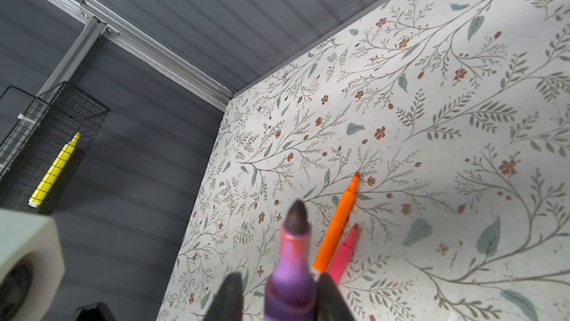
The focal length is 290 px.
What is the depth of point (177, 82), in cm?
82.1
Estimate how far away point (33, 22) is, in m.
0.64
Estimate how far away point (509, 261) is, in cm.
22.4
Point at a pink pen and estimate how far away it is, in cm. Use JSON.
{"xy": [345, 251], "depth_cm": 32.6}
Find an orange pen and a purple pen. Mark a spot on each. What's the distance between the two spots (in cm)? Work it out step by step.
Orange pen: pixel (345, 205), depth ~ 35.3 cm
Purple pen: pixel (290, 289), depth ~ 7.6 cm
Offset in the image plane ~ 9.4 cm
Depth offset = 35.3 - 7.6 = 27.7 cm
Total distance = sqrt(offset in the image plane**2 + depth offset**2) = sqrt(9.4**2 + 27.7**2) = 29.3 cm
